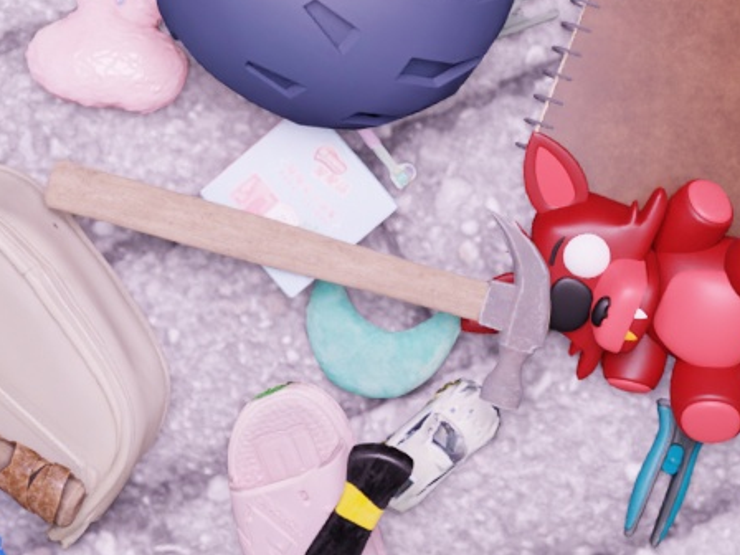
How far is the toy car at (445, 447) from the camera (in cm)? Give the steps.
Opposite edges: (390, 504), (498, 409)
Real size ≈ 9.9 cm
Size in the image = √((498 - 390)² + (504 - 409)²) = 144 px
Focal length ≈ 1520 px
Depth = focal length · real size / size in the image = 1520 · 9.9 / 144 = 104.5 cm
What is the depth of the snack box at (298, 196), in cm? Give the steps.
Opposite edges: (268, 275), (380, 181)
Real size ≈ 9.8 cm
Size in the image = √((380 - 268)² + (275 - 181)²) = 146 px
Depth = focal length · real size / size in the image = 1520 · 9.8 / 146 = 102.0 cm
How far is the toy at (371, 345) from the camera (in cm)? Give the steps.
Opposite edges: (305, 313), (451, 351)
Real size ≈ 10.3 cm
Size in the image = √((451 - 305)² + (351 - 313)²) = 151 px
Depth = focal length · real size / size in the image = 1520 · 10.3 / 151 = 103.7 cm
